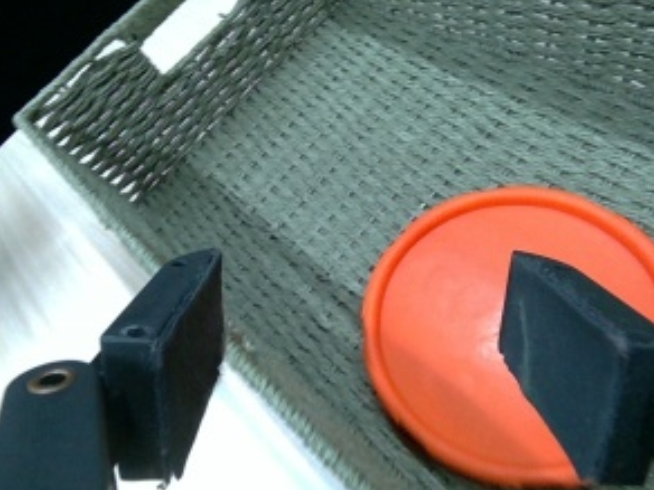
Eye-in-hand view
Of the two, the disc @ (466, 314) and the spot at (462, 10), the farther is the spot at (462, 10).
Along the camera's viewing axis, the spot at (180, 184) is 38.2 cm out.
In this image, the spot at (522, 184) is behind the spot at (290, 401) by roughly 12.8 cm.
From the camera's viewpoint, the farther of the spot at (128, 177) and the spot at (460, 316) is the spot at (128, 177).
The spot at (471, 323) lies at roughly 25.2 cm from the camera.
